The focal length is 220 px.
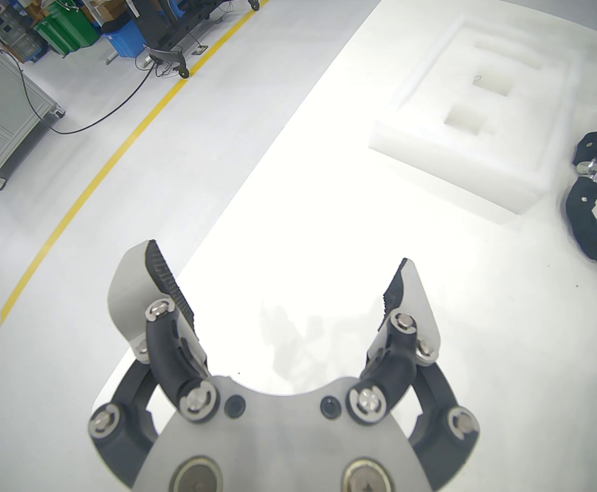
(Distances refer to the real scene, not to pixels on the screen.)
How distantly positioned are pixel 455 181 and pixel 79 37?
436.1cm

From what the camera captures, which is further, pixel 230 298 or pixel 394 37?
pixel 394 37

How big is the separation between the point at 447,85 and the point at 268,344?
1.347ft

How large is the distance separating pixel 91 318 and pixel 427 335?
1444 millimetres

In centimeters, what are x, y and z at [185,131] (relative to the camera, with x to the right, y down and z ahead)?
(-62.8, -75.1, 137.9)

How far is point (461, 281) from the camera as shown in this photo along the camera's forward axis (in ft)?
0.750

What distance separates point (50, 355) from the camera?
1047 mm

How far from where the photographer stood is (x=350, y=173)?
0.297m

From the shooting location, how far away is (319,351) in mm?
230

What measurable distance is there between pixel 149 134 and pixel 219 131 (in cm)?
54.1

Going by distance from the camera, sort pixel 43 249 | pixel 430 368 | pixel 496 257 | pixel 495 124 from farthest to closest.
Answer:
pixel 43 249 > pixel 495 124 > pixel 496 257 > pixel 430 368

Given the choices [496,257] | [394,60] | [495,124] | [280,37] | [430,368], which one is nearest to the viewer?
[430,368]

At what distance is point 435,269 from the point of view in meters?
0.237

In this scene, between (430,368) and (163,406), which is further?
(163,406)

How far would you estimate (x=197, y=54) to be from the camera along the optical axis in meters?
1.722

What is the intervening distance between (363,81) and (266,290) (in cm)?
36.8

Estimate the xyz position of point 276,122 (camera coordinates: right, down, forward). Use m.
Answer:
(-0.049, -0.714, 1.237)

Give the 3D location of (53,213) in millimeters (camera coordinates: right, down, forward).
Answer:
(-1556, -250, 1401)

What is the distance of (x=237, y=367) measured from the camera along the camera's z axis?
0.782ft

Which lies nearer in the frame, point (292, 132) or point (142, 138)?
point (292, 132)

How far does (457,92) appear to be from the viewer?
0.281 metres

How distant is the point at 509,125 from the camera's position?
0.247 meters

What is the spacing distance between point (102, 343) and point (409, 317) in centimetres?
135.4
